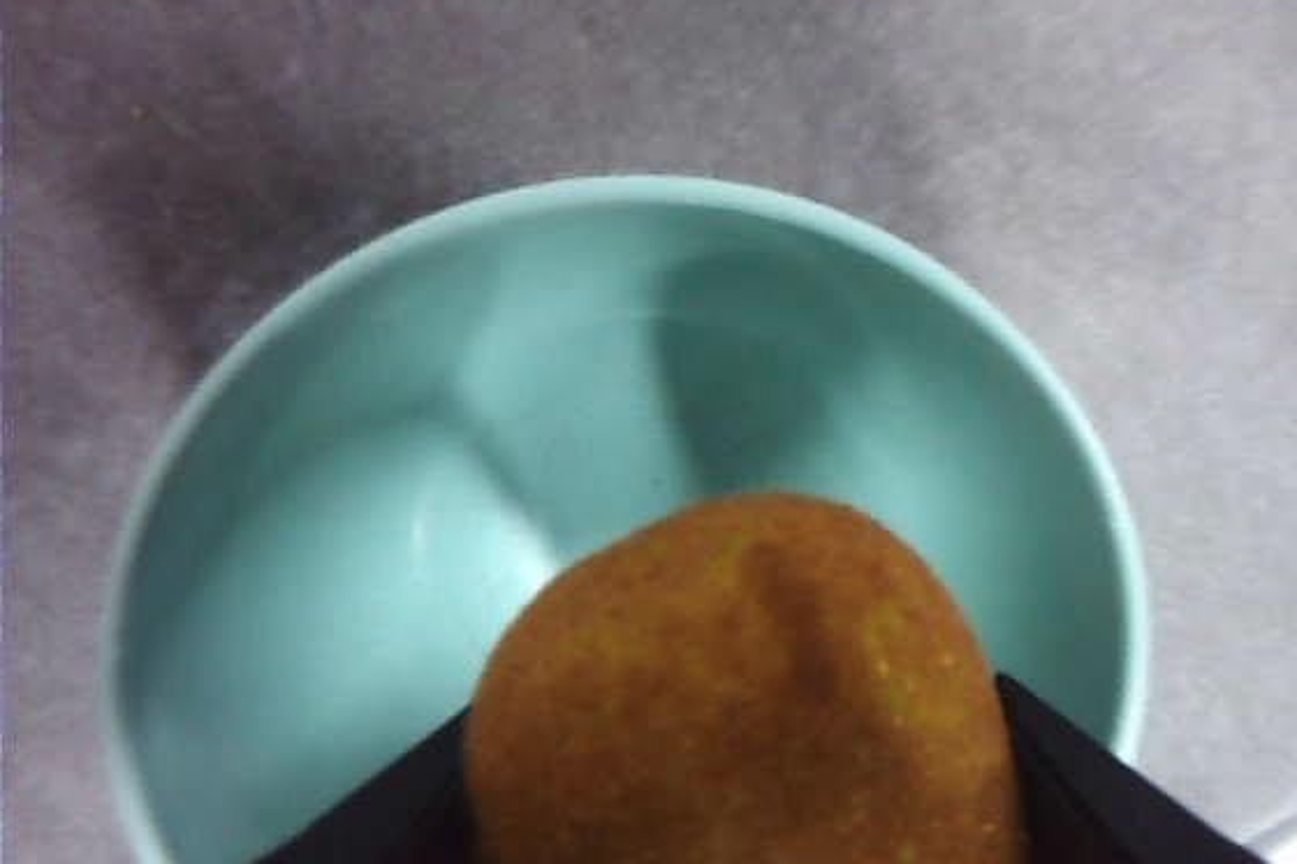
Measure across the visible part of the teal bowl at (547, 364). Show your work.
Real span ≈ 13.0 cm
Edge pixels: (111, 583), (1090, 428)
Span in pixels = √((1090 − 111)² + (583 − 428)²) = 991 px
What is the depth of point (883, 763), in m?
0.088
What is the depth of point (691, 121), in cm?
16.5
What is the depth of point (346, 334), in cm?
13.4
